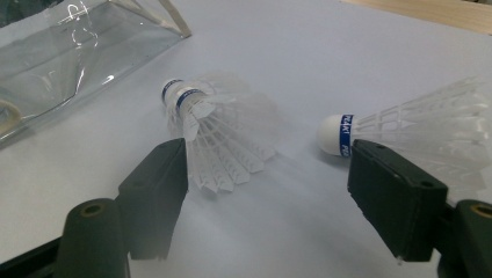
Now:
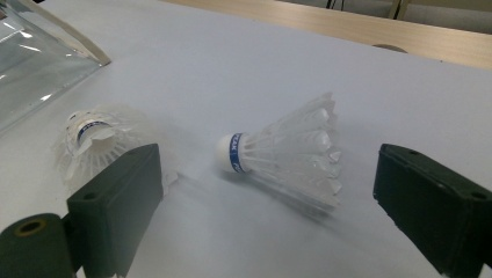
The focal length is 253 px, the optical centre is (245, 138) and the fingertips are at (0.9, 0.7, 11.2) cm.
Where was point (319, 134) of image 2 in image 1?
[475, 121]
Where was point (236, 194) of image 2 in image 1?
[336, 177]
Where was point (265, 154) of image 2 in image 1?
[386, 138]
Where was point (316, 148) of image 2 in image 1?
[468, 136]
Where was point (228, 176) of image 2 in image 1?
[326, 159]
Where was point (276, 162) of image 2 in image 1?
[403, 148]
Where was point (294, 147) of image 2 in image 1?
[431, 133]
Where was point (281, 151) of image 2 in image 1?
[412, 136]
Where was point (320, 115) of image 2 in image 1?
[474, 100]
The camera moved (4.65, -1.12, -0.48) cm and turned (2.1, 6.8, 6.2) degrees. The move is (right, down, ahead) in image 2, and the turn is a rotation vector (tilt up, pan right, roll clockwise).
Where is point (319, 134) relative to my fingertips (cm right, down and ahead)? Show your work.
Match in image 1: (475, 121)
Lens distortion: small
With the camera's turn undone = (475, 121) rotated by (-2.1, -6.8, -6.2) degrees = (422, 111)
Shift in x = 422 - 319 = 103 px
Pixels from centre = 422 - 245 = 177 px
Depth = (focal length × move right - pixels from centre × move ahead) / shift = (253 × 4.65 - 177 × (-0.48)) / 103 = (1176.45 - (-84.96)) / 103 = 1261.41 / 103 = 12.2 cm
Right of the camera = (x - centre x) × depth / focal length = (319 - 245) × 12.2 / 253 = 3.6 cm
Down from the camera = (y - centre y) × depth / focal length = (134 - 138) × 12.2 / 253 = -0.2 cm
Offset = (right, down, depth) - fingertips = (3.6, -0.2, 12.2) - (0.9, 0.7, 11.2) = (2.7, -0.9, 1.0) cm
Is that point where the fingertips would close? maybe
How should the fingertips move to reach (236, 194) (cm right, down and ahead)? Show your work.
Match in image 1: (336, 177)
Lens distortion: small
With the camera's turn undone = (336, 177) rotated by (-2.1, -6.8, -6.2) degrees = (308, 177)
Shift in x = 308 - 236 = 72 px
Pixels from centre = 308 - 245 = 63 px
Depth = (focal length × move right - pixels from centre × move ahead) / shift = (253 × 4.65 - 63 × (-0.48)) / 72 = (1176.45 - (-30.24)) / 72 = 1206.69 / 72 = 16.8 cm
Right of the camera = (x - centre x) × depth / focal length = (236 - 245) × 16.8 / 253 = -0.6 cm
Down from the camera = (y - centre y) × depth / focal length = (194 - 138) × 16.8 / 253 = 3.7 cm
Offset = (right, down, depth) - fingertips = (-0.6, 3.7, 16.8) - (0.9, 0.7, 11.2) = (-1.5, 3.0, 5.6) cm
Is that point where the fingertips would close? no
